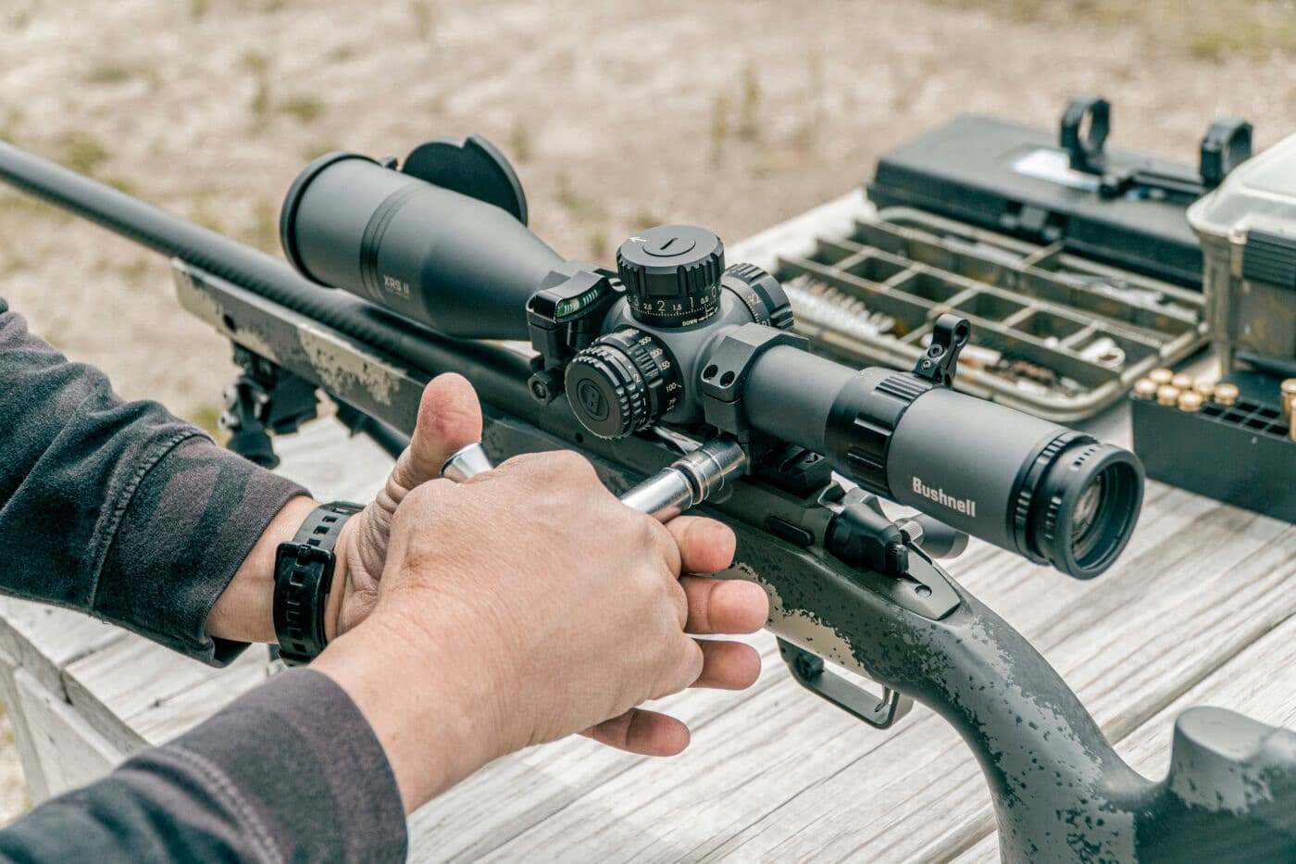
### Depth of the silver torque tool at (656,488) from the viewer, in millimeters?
~746 mm.

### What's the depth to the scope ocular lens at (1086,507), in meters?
~0.727 m.

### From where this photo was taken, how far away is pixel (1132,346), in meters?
~1.045 m.

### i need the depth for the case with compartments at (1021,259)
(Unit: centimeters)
~114.9 cm.

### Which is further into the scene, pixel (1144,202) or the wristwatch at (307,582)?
Pixel (1144,202).

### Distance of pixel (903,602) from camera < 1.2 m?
Yes.

